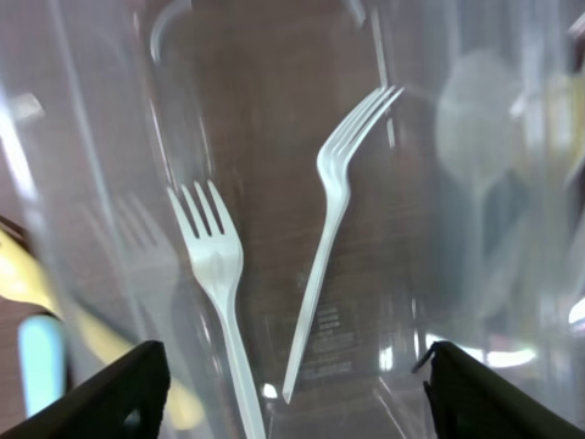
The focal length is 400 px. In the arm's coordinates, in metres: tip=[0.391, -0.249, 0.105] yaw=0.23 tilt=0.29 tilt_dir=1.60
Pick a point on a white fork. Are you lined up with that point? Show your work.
White fork: at (340, 146)
Spot straight below the gripper: (287, 249)
Offset right in the image: about 0.026 m
Offset up in the image: about 0.051 m
Image right, in the arm's axes = (cos(yaw), sin(yaw)) = (cos(0.23), sin(0.23)) = (0.974, 0.228)
Image up, in the arm's axes = (-sin(yaw), cos(yaw)) = (-0.228, 0.974)
Move = offset right * image right + offset up * image up = 0.026 * (0.974, 0.228) + 0.051 * (-0.228, 0.974) = (0.014, 0.056) m
Goal = tip + move = (0.391, -0.249) + (0.014, 0.056) = (0.405, -0.193) m
Distance to move = sqrt(0.014^2 + 0.056^2) = 0.058 m
Lined up (within 0.02 m)? 0.058 >= 0.02, so no
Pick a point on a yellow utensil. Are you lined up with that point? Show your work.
Yellow utensil: at (10, 270)
Spot straight below the gripper: (287, 249)
Offset right in the image: about -0.139 m
Offset up in the image: about -0.010 m
Image right, in the arm's axes = (cos(yaw), sin(yaw)) = (cos(0.23), sin(0.23)) = (0.974, 0.228)
Image up, in the arm's axes = (-sin(yaw), cos(yaw)) = (-0.228, 0.974)
Move = offset right * image right + offset up * image up = -0.139 * (0.974, 0.228) + (-0.010) * (-0.228, 0.974) = (-0.133, -0.041) m
Goal = tip + move = (0.391, -0.249) + (-0.133, -0.041) = (0.258, -0.290) m
Distance to move = sqrt((-0.133)^2 + (-0.041)^2) = 0.139 m
Lined up (within 0.02 m)? 0.139 >= 0.02, so no
